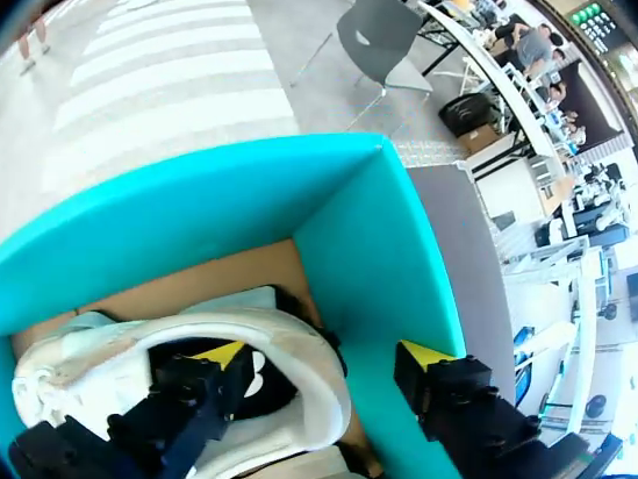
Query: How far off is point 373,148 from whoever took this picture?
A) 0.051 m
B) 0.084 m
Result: B
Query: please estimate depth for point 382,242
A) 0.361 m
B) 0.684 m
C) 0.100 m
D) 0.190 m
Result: C
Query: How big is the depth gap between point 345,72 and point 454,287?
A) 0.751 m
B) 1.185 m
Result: B
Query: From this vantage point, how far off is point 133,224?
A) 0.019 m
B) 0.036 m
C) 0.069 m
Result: C
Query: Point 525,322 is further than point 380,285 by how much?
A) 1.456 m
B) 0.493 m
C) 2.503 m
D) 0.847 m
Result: A
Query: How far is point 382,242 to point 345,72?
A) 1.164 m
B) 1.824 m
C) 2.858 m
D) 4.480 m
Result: B
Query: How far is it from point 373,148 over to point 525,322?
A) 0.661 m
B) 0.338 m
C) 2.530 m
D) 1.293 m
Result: C
